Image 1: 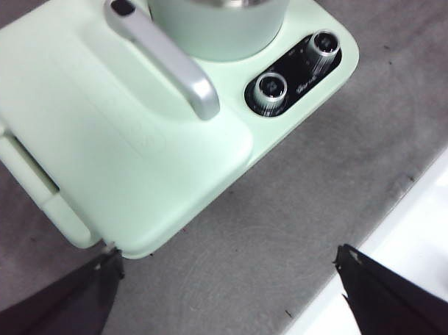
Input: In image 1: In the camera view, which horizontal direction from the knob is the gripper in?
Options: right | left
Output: left
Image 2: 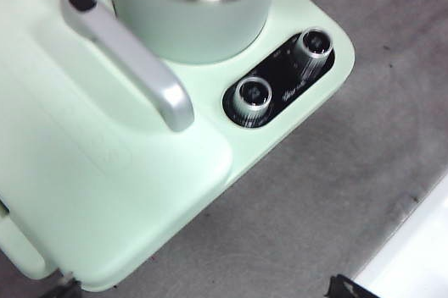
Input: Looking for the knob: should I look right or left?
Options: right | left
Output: right
